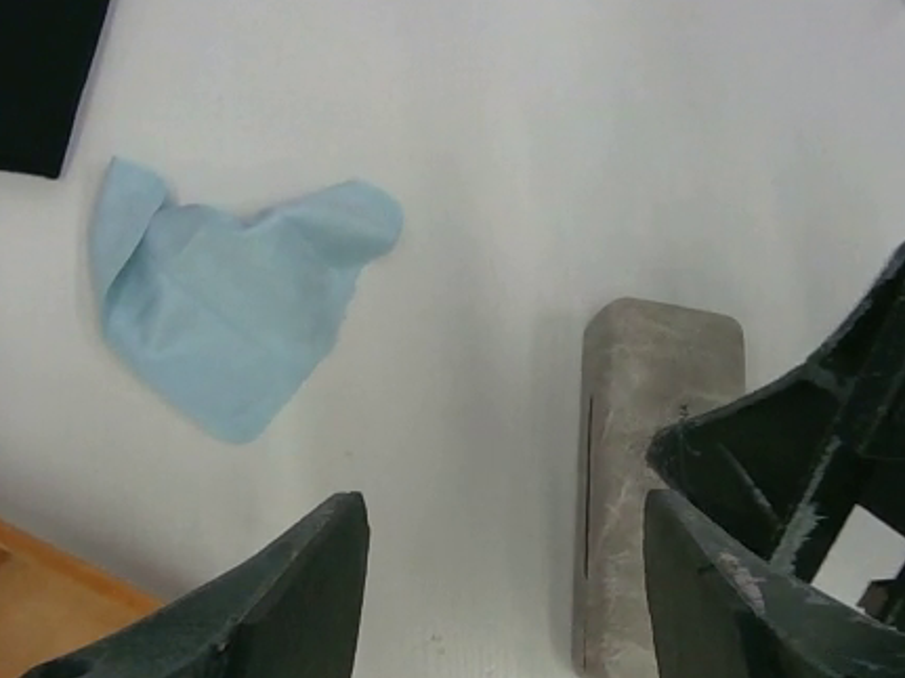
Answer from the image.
| end effector tip to the light blue cloth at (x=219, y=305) distance (mm) | 215 |
